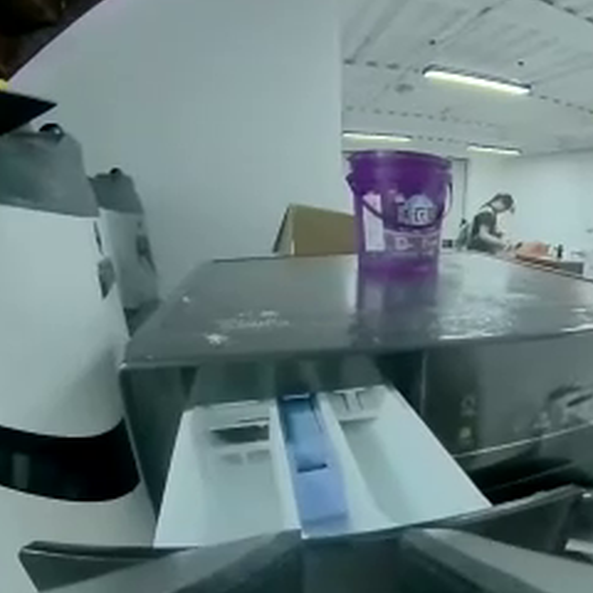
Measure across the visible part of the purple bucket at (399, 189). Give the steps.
Actual span: about 13.6 cm
Opposite edges: (357, 212), (443, 212)
Apparent span = 443 - 357 = 86 px
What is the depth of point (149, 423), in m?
0.239
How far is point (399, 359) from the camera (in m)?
0.261
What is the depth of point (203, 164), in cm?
138.9
